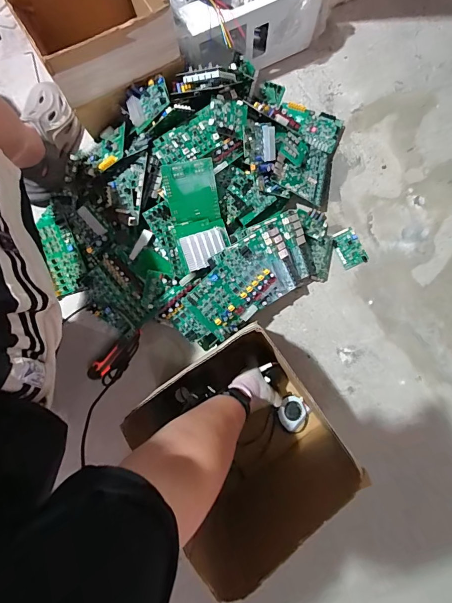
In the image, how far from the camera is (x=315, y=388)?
802mm

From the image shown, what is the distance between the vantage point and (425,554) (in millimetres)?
726

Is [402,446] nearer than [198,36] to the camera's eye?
No

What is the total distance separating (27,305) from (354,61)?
38.36 inches

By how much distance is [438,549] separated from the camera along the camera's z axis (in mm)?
724

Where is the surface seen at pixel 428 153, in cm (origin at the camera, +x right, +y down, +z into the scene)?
(51.3, -37.8, 82.4)

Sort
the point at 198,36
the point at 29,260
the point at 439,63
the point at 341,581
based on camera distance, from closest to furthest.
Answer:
the point at 29,260 → the point at 198,36 → the point at 341,581 → the point at 439,63

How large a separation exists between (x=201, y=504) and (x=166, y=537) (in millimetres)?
88

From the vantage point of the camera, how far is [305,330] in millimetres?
807

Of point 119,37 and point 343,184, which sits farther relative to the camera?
point 343,184

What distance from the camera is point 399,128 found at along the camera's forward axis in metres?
0.834

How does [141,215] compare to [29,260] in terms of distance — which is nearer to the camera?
[29,260]

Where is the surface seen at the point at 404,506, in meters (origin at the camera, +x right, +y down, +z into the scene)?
(0.350, 0.385, 0.747)

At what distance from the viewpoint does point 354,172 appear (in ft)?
2.727

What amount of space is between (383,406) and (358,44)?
0.925 meters

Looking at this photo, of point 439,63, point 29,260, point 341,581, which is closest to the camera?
point 29,260

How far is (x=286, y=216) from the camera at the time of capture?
717mm

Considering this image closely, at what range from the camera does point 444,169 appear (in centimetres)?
81.7

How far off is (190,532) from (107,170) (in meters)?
0.641

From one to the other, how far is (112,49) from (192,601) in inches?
41.18

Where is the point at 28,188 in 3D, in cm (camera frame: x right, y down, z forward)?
(-43.2, -25.6, 76.5)

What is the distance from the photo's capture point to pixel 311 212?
81.6 centimetres

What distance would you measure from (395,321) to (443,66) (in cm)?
70.3
